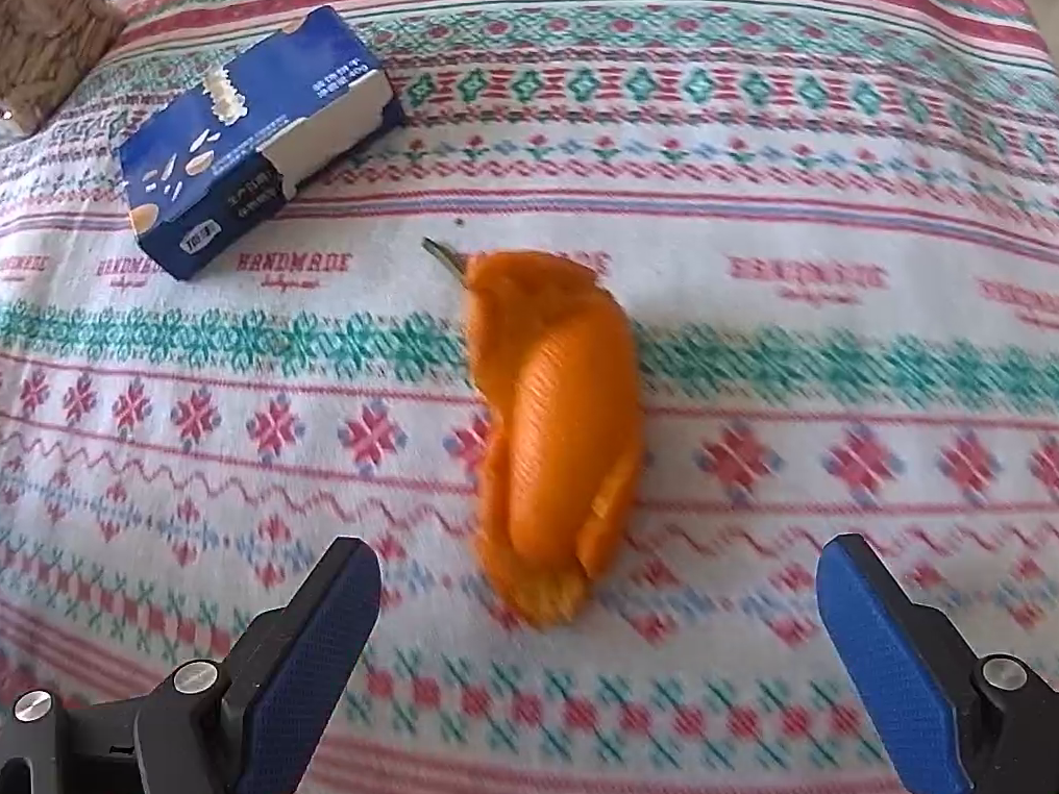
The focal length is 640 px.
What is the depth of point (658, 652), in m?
0.121
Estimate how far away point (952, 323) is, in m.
0.145
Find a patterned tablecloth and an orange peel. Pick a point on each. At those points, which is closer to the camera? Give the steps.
Patterned tablecloth: at (807, 163), depth ≈ 16.5 cm
Orange peel: at (562, 413), depth ≈ 12.4 cm
Comparison: 12.4 < 16.5
Closer to the camera: orange peel
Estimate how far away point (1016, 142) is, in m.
0.178
